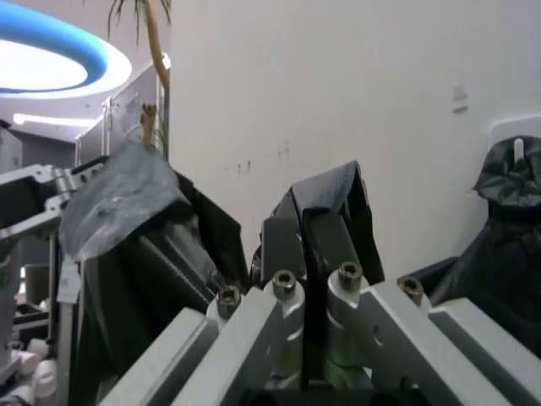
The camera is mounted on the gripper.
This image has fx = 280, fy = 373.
The nearer to the camera, of the surface at [292, 291] and the surface at [231, 93], is the surface at [292, 291].
The distance between the lens and the surface at [459, 53] is 34.2 centimeters.
The front-to-back separation from the surface at [450, 69] back to the surface at [363, 36] is 8.3 centimeters.
From the look of it, the surface at [430, 120] is 35.7 centimeters from the camera.
As the crow flies, the surface at [450, 69] to the surface at [231, 93] is 43.1 centimeters.
The range from the camera to the surface at [382, 97] is 40.3 centimeters.
